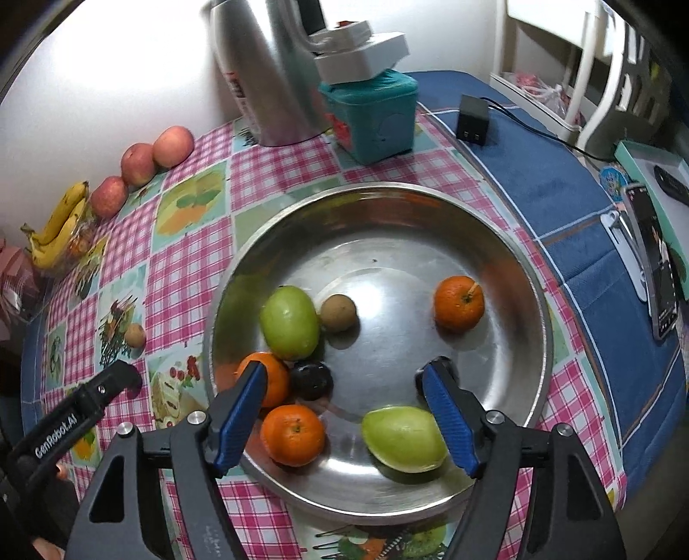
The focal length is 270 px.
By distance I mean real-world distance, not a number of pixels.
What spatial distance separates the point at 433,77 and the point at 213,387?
21.25 inches

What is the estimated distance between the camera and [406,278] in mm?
190

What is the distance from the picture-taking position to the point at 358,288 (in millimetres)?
194

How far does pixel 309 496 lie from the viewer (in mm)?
118

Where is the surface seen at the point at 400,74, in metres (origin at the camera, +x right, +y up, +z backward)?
(0.054, 0.208, -0.178)

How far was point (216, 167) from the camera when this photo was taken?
29.0cm

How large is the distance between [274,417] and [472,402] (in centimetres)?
10.8

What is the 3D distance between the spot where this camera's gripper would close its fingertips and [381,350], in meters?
0.051

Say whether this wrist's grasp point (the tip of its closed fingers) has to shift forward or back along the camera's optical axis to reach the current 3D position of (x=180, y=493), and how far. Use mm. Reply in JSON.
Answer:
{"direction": "back", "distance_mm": 88}

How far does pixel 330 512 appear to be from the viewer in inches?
4.30

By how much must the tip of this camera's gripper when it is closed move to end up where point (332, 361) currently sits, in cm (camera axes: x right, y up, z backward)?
(-0.9, -0.8, -4.7)

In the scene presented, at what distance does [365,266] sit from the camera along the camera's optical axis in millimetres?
200

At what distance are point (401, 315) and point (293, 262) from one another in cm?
9.2

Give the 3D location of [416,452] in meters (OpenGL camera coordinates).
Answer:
(0.038, -0.081, -0.116)

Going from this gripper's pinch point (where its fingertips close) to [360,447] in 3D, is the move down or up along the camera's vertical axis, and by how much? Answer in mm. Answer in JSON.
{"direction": "down", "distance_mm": 61}

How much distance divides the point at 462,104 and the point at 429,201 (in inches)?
6.79

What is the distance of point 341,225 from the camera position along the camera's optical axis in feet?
0.668

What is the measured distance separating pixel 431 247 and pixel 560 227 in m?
0.146

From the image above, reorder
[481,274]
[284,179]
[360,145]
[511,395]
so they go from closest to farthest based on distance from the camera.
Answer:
[511,395]
[481,274]
[360,145]
[284,179]

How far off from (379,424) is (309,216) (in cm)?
15.3

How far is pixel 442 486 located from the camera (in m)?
0.114

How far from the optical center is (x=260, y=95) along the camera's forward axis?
8.59 inches

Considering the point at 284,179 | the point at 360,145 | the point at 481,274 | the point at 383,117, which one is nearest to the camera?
the point at 481,274

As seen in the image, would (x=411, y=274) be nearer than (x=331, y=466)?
No

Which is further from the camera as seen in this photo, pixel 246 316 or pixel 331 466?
pixel 246 316

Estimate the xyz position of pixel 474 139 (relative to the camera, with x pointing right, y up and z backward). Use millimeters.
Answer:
(149, 178, -235)

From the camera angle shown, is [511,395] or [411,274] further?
[411,274]
